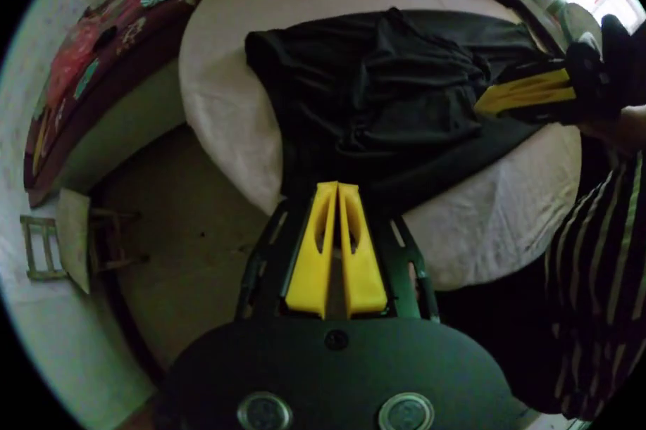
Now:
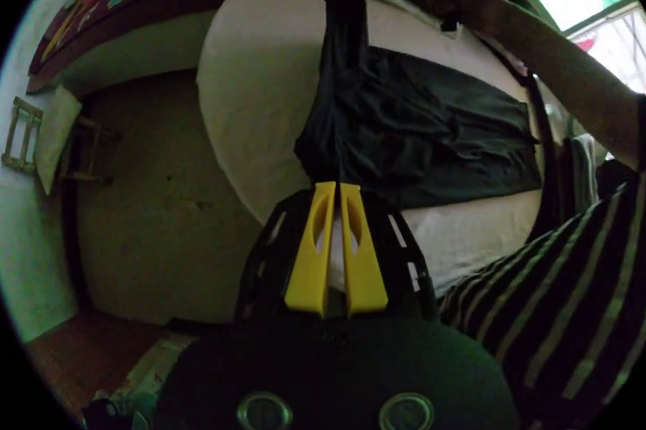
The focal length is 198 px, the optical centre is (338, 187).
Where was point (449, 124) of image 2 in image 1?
[476, 63]
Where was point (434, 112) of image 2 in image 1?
[458, 56]
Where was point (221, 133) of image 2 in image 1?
[236, 165]
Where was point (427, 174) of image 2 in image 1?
[481, 123]
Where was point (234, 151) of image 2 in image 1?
[260, 180]
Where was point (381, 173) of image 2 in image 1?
[439, 139]
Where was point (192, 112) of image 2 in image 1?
[201, 165]
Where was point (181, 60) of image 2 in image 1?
[169, 120]
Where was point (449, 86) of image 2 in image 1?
[454, 27]
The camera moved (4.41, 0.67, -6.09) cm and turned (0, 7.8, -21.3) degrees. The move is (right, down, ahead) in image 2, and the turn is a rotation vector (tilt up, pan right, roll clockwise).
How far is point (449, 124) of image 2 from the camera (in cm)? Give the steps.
Match in image 1: (476, 63)
Lens distortion: too large to triangulate
Estimated depth ≈ 36.0 cm
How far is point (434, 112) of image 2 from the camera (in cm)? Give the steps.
Match in image 1: (458, 56)
Lens distortion: too large to triangulate
Estimated depth ≈ 35.0 cm
